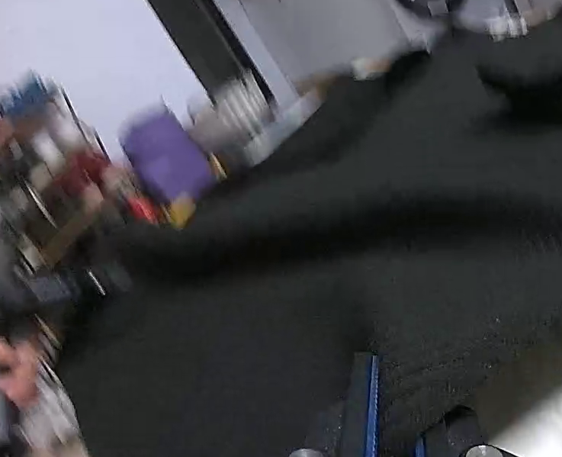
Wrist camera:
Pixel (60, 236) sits 6.0ft from the camera.
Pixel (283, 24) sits 10.3ft from the camera.
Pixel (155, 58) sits 7.4ft from the camera.
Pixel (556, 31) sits 1.3ft from the camera.
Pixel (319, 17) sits 9.5ft from the camera.
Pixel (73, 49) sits 6.7ft from the camera.
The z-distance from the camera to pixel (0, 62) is 6.1ft.
